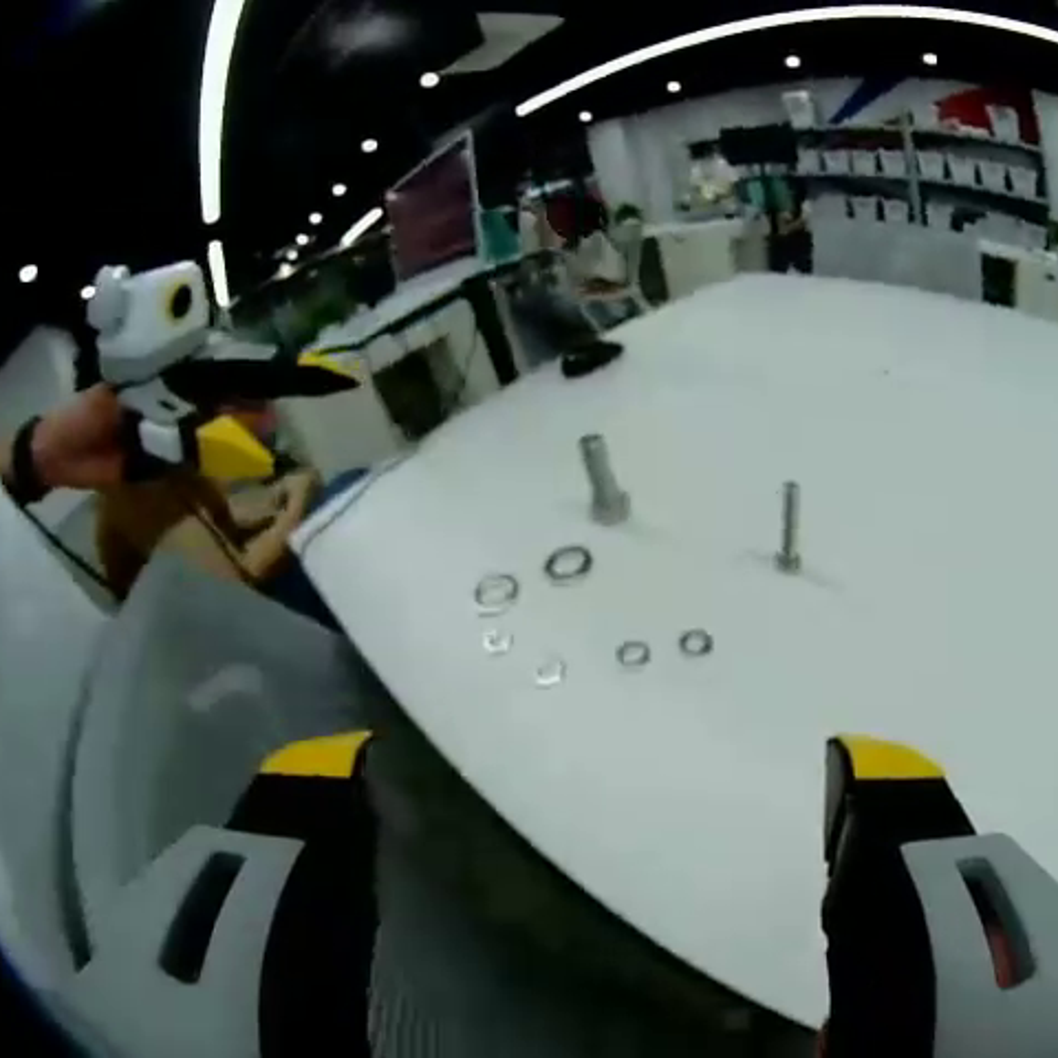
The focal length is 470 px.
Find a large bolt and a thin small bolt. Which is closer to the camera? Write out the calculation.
Large bolt: at (600, 477), depth ≈ 33.6 cm
Thin small bolt: at (787, 532), depth ≈ 26.3 cm
Depths: 26.3 < 33.6
Closer: thin small bolt
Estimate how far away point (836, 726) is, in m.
0.18
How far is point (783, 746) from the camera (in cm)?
18.7
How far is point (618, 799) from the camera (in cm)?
19.1
